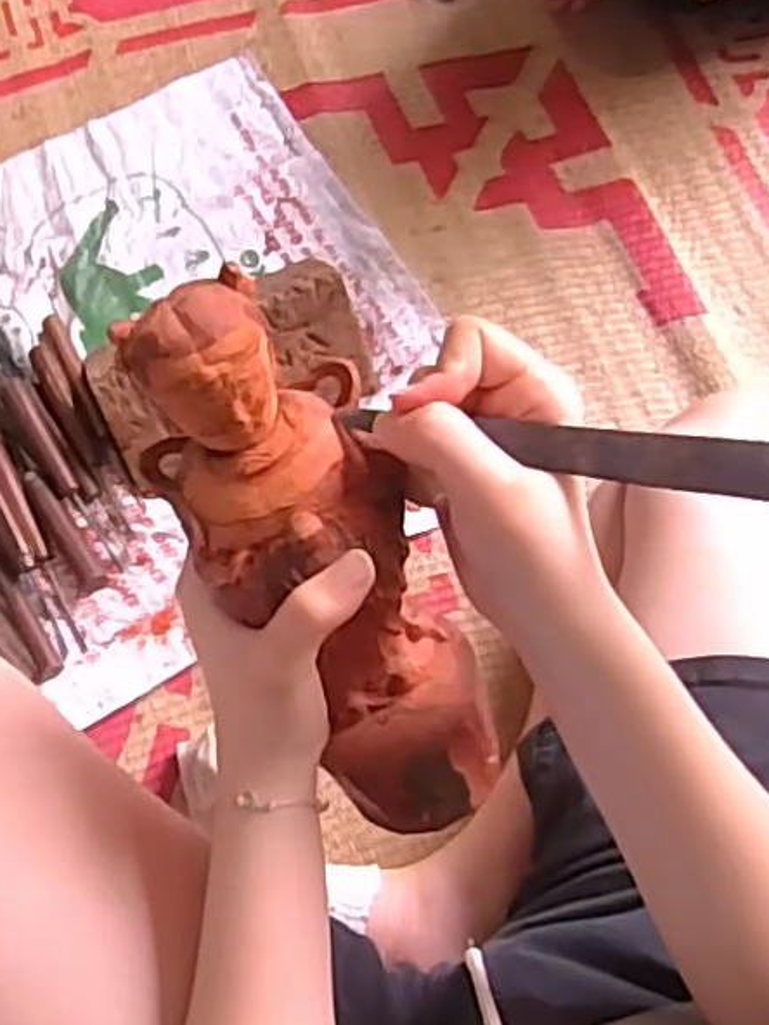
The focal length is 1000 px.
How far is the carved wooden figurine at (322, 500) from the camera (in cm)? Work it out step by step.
Opposite edges: (182, 287), (452, 828)
Real size ≈ 23.1 cm
Size in pixels = sqrt((452 - 182)^2 + (828 - 287)^2) = 605 px
Distance = focal length * real size / size in pixels = 1000 * 23.1 / 605 = 38.2 cm
